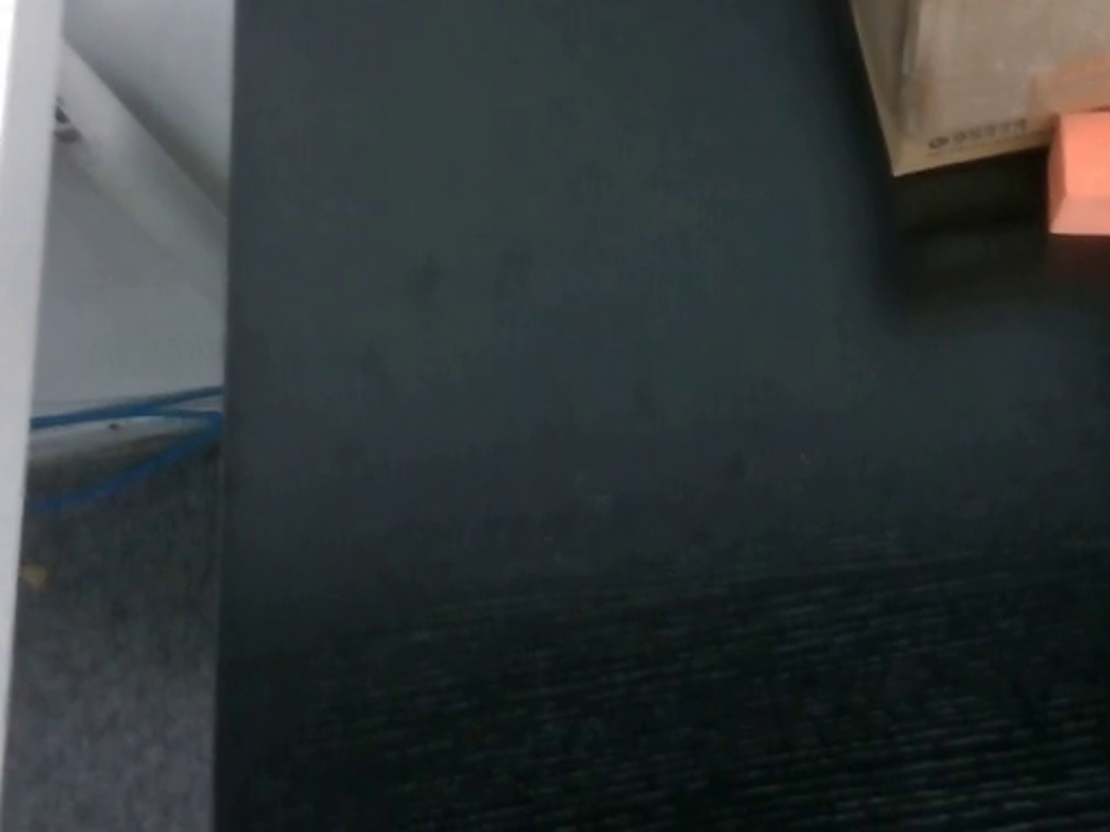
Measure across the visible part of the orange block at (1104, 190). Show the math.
Physical size ≈ 4.8 cm
Edges: (1104, 113), (1104, 234)
Apparent size = 234 - 113 = 121 px
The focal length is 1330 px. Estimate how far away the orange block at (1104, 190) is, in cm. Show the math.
Distance from the camera = focal length * physical size / apparent size = 1330 * 4.8 / 121 = 52.8 cm
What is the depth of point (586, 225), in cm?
56.1
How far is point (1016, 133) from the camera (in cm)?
52.8
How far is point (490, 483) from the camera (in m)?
0.52
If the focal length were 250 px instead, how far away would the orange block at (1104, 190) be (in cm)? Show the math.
Distance from the camera = focal length * physical size / apparent size = 250 * 4.8 / 121 = 9.9 cm
